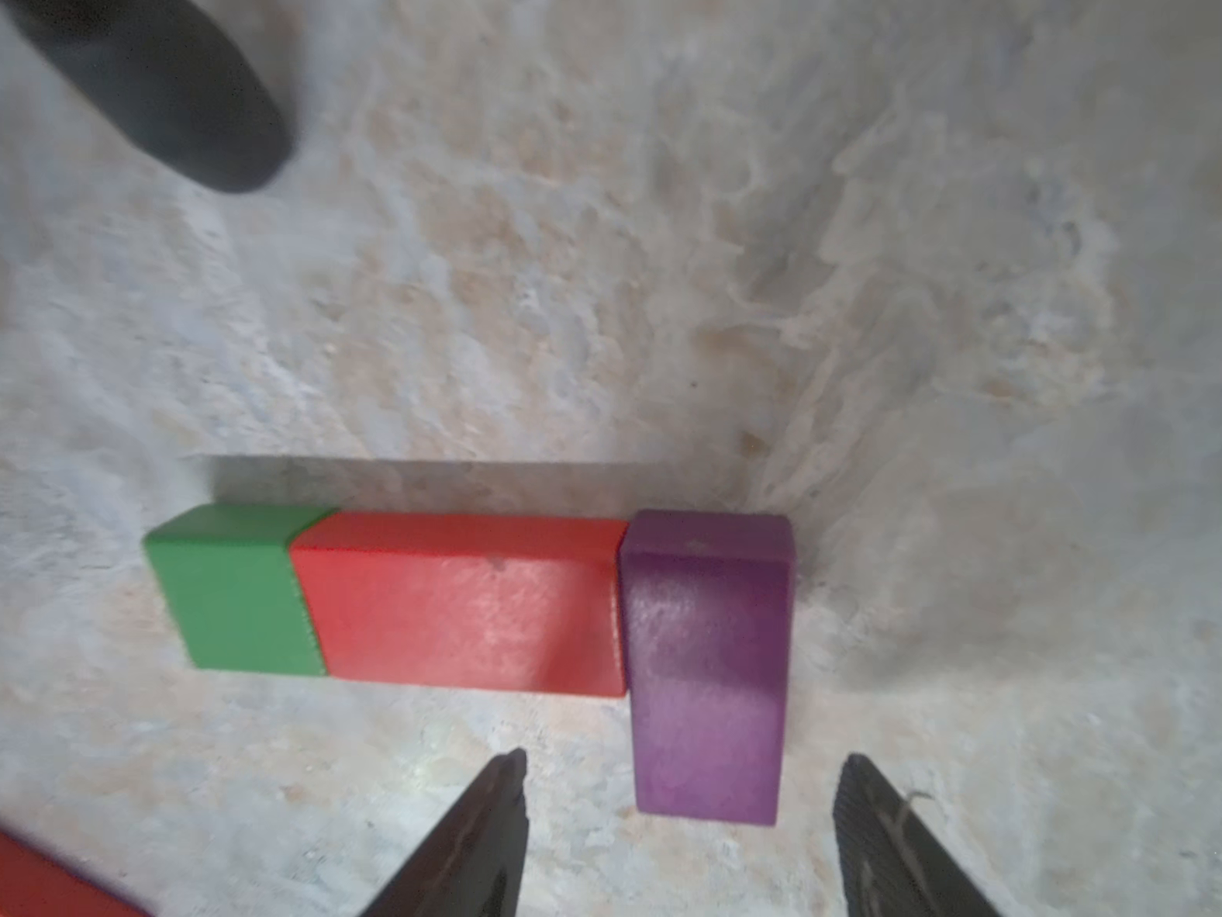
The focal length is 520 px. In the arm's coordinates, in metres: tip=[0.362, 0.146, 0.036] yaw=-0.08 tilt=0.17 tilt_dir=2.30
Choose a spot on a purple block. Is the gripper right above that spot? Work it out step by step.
Purple block: pixel (704, 665)
Going straight down, the gripper lands at: (686, 745)
Gap right in the image ≈ 0.004 m
Gap up in the image ≈ 0.018 m
Image right, in the arm's axes = (cos(yaw), sin(yaw)) = (cos(-0.08), sin(-0.08)) = (0.997, -0.080)
Image up, in the arm's axes = (-sin(yaw), cos(yaw)) = (0.080, 0.997)
Move = gap right * image right + gap up * image up = 0.004 * (0.997, -0.080) + 0.018 * (0.080, 0.997) = (0.005, 0.018) m
Target = tip + move = (0.362, 0.146) + (0.005, 0.018) = (0.367, 0.164) m
Distance to move = sqrt(0.005^2 + 0.018^2) = 0.019 m
Lined up (within 0.02 m)? 0.019 < 0.02, so yes
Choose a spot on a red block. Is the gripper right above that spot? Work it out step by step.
Red block: pixel (463, 608)
Going straight down, the gripper lands at: (686, 745)
Gap right in the image ≈ -0.042 m
Gap up in the image ≈ 0.025 m
Image right, in the arm's axes = (cos(yaw), sin(yaw)) = (cos(-0.08), sin(-0.08)) = (0.997, -0.080)
Image up, in the arm's axes = (-sin(yaw), cos(yaw)) = (0.080, 0.997)
Move = gap right * image right + gap up * image up = -0.042 * (0.997, -0.080) + 0.025 * (0.080, 0.997) = (-0.040, 0.028) m
Target = tip + move = (0.362, 0.146) + (-0.040, 0.028) = (0.322, 0.174) m
Distance to move = sqrt((-0.040)^2 + 0.028^2) = 0.049 m
Lined up (within 0.02 m)? 0.049 >= 0.02, so no
